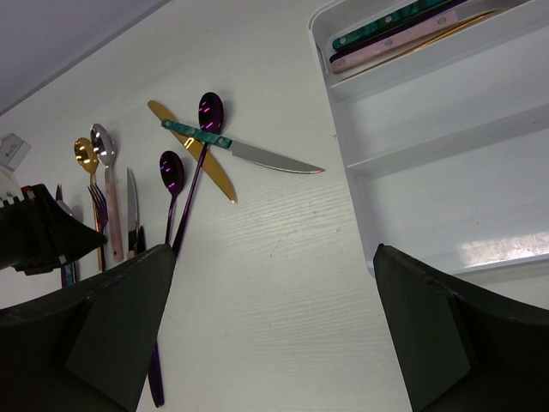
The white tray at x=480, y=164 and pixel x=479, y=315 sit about 24.0 centimetres from each other.
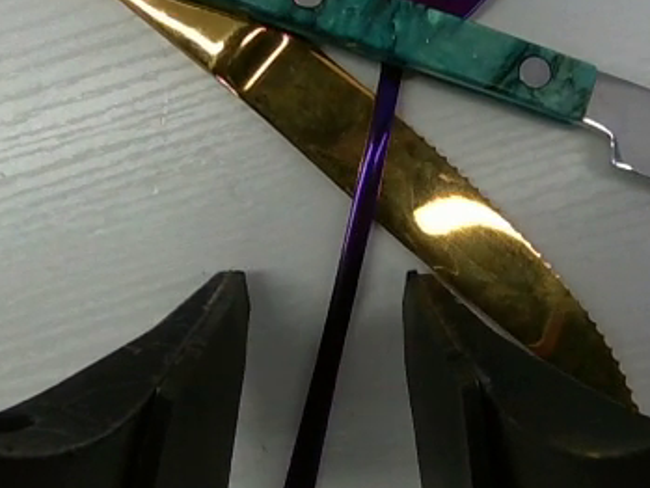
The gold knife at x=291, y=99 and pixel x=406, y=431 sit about 7.2 centimetres from each other.
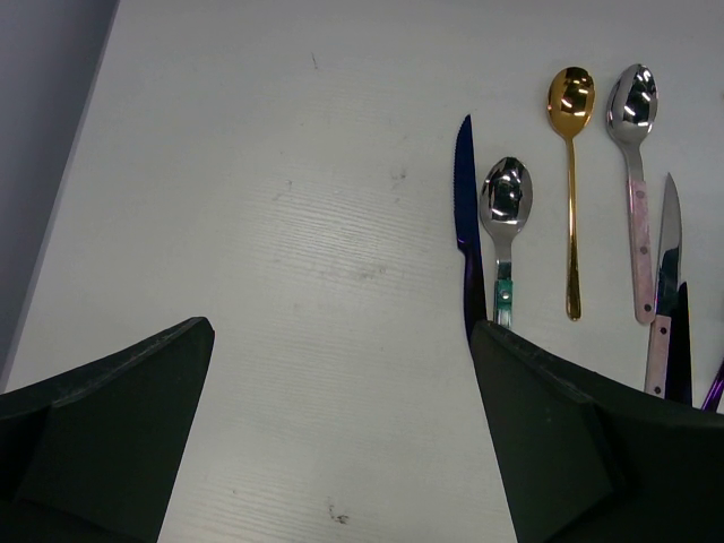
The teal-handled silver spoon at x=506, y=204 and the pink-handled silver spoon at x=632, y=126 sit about 12.8 centimetres from each other.
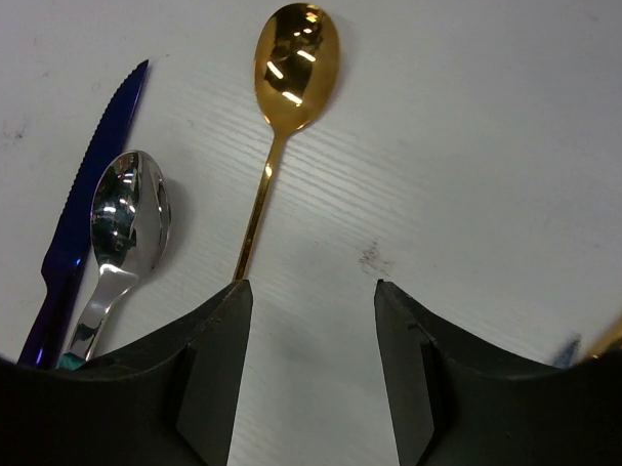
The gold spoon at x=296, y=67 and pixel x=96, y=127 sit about 10.6 centimetres from each other.
